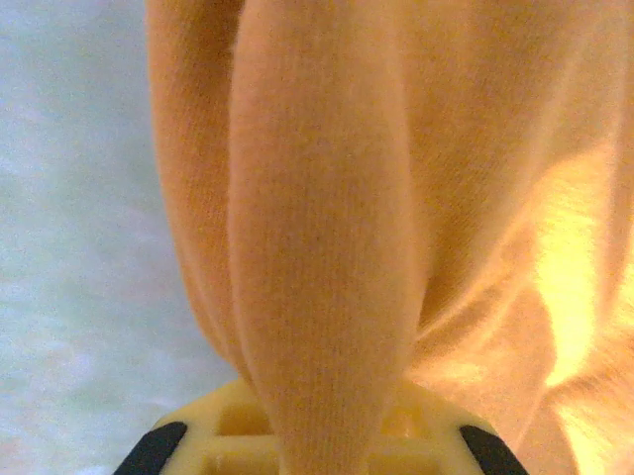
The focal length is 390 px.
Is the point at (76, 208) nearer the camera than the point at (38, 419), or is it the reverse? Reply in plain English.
Of the point at (76, 208) and the point at (38, 419), the shallower in depth is the point at (76, 208).
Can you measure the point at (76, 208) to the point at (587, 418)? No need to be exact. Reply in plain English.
The point at (76, 208) and the point at (587, 418) are 0.23 meters apart.
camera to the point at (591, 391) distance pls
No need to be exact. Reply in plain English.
The scene depth at the point at (591, 391) is 0.16 meters.
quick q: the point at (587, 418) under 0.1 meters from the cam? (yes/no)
No.
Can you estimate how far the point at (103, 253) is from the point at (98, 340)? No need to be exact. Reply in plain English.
The point at (103, 253) lies at a distance from the point at (98, 340) of about 0.04 meters.
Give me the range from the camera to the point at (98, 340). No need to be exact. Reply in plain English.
The point at (98, 340) appears at a camera distance of 0.17 meters.
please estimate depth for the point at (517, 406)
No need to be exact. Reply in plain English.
The point at (517, 406) lies at roughly 0.16 meters from the camera.
